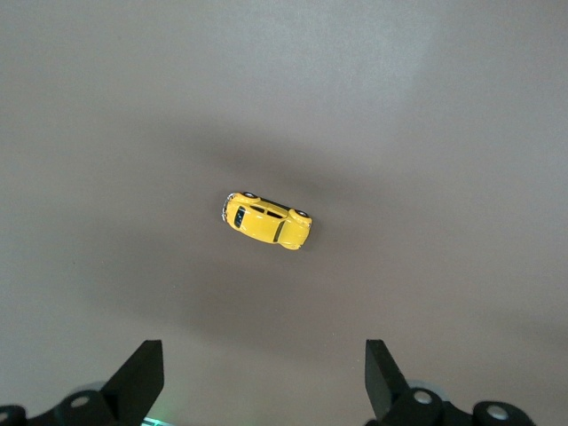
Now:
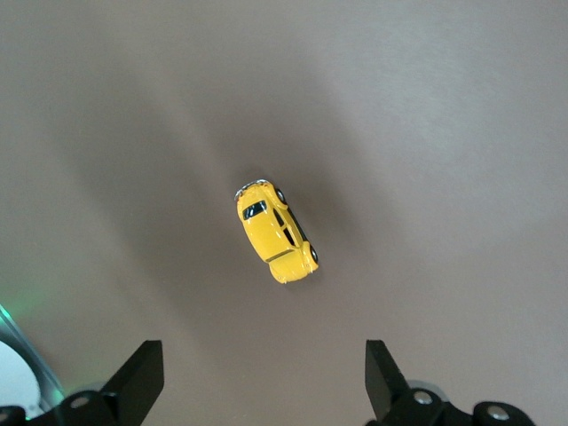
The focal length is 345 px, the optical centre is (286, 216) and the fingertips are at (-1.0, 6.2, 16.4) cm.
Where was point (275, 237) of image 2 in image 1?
[266, 222]
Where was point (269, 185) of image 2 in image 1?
[237, 194]
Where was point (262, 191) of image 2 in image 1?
[235, 201]
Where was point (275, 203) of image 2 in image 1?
[249, 202]
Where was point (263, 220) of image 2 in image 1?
[250, 218]
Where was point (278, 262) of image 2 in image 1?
[282, 236]
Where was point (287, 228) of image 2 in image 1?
[269, 210]
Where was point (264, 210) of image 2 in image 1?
[246, 211]
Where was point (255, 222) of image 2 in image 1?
[246, 223]
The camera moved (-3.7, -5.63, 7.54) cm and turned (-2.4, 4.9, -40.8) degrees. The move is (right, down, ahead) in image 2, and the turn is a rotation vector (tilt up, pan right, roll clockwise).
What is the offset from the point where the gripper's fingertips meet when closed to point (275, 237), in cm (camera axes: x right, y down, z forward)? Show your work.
In image 1: (266, 222)
Lens distortion: small
With the camera's turn undone = (266, 222) rotated by (2.4, -4.9, 40.8) degrees = (245, 184)
Shift in y = 184 - 237 = -53 px
Pixels from centre = 184 - 216 = -32 px
Depth = (focal length · move down - pixels from centre · move ahead) / shift = (345 · (-5.63) - (-32) · 7.54) / (-53) = (-1942.35 - (-241.28)) / (-53) = -1701.07 / (-53) = 32.1 cm
Right of the camera = (x - centre x) · depth / focal length = (275 - 286) · 32.1 / 345 = -1.0 cm
Down from the camera = (y - centre y) · depth / focal length = (237 - 216) · 32.1 / 345 = 2.0 cm
Offset = (right, down, depth) - fingertips = (-1.0, 2.0, 32.1) - (-1.0, 6.2, 16.4) = (0.0, -4.2, 15.7) cm
Between the fingers? no
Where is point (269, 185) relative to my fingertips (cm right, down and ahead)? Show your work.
In image 1: (237, 194)
Lens distortion: small
With the camera's turn undone = (237, 194) rotated by (2.4, -4.9, 40.8) degrees = (241, 143)
Shift in y = 143 - 185 = -42 px
Pixels from centre = 143 - 216 = -73 px
Depth = (focal length · move down - pixels from centre · move ahead) / shift = (345 · (-5.63) - (-73) · 7.54) / (-42) = (-1942.35 - (-550.42)) / (-42) = -1391.93 / (-42) = 33.1 cm
Right of the camera = (x - centre x) · depth / focal length = (269 - 286) · 33.1 / 345 = -1.6 cm
Down from the camera = (y - centre y) · depth / focal length = (185 - 216) · 33.1 / 345 = -3.0 cm
Offset = (right, down, depth) - fingertips = (-1.6, -3.0, 33.1) - (-1.0, 6.2, 16.4) = (-0.6, -9.2, 16.7) cm
Between the fingers? no
